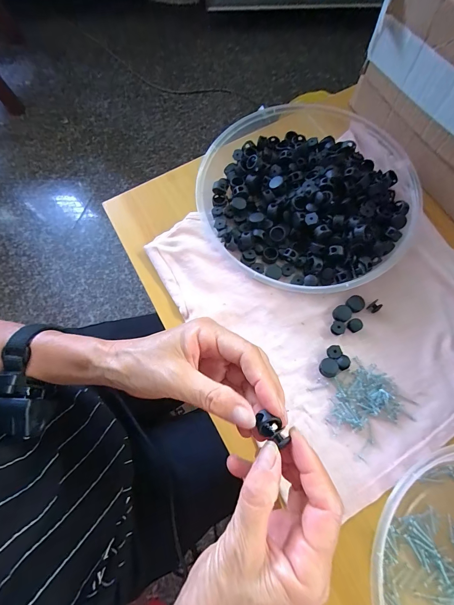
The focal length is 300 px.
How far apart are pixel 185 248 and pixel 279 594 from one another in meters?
0.289

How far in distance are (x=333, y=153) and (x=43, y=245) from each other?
0.927 m

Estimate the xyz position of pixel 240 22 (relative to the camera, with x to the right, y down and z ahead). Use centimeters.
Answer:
(5.1, -107.7, 113.7)

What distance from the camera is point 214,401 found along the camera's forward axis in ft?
0.640

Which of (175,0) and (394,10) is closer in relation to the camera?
(394,10)

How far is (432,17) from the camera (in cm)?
25.8

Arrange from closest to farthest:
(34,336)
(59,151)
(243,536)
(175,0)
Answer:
(243,536)
(34,336)
(59,151)
(175,0)

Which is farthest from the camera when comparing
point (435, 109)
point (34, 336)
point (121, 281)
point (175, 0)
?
point (175, 0)

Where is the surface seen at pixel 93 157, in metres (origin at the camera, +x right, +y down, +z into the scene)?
(-0.469, -0.510, 1.041)

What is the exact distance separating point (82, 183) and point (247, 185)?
0.896 meters

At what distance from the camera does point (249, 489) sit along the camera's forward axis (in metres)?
0.176

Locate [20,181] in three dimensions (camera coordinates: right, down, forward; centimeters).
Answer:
(-69.9, -41.2, 100.2)

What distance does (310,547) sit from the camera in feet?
0.544

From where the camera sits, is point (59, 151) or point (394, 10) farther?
point (59, 151)

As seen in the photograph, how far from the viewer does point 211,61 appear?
1135 mm

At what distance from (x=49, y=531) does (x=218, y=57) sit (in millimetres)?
1436

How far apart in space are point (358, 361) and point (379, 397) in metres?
0.038

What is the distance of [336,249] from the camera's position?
297 millimetres

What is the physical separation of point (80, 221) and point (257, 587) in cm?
104.3

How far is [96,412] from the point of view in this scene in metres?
0.338

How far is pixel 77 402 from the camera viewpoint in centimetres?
33.7

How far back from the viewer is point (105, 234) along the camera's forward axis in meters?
0.953
